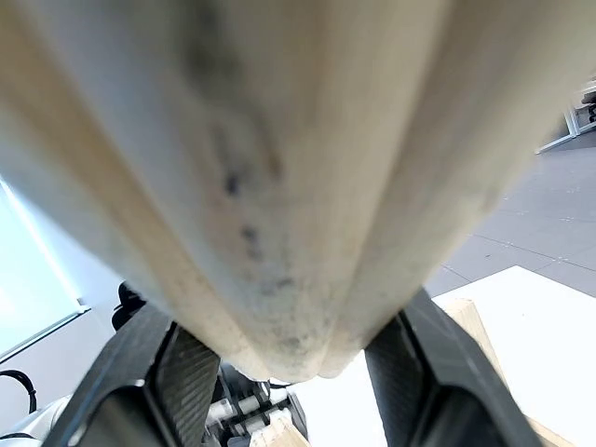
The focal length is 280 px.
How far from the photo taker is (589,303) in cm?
50.0

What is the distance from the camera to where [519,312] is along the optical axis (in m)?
0.569

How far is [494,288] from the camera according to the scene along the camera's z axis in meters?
0.673

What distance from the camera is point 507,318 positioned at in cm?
56.7

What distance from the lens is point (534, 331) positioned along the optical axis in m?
0.508

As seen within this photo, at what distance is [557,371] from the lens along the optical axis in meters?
0.421

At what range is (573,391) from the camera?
0.384 meters

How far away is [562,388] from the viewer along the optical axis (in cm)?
39.5

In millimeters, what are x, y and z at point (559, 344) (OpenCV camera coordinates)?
(436, 167, 461)

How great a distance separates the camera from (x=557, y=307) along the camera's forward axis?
0.531 meters
